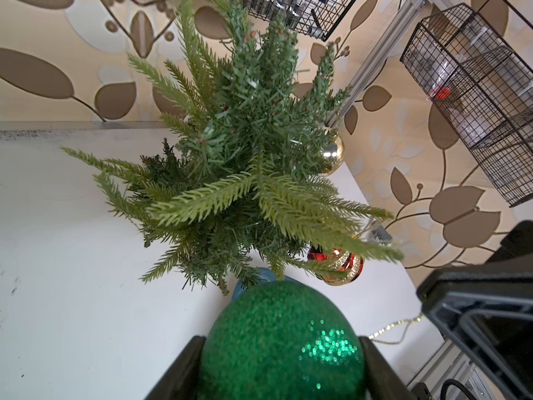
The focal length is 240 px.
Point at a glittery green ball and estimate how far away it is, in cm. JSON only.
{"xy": [283, 365], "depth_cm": 6.6}
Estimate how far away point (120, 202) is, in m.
0.20
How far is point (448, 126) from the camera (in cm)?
60.0
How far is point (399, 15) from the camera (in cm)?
61.1
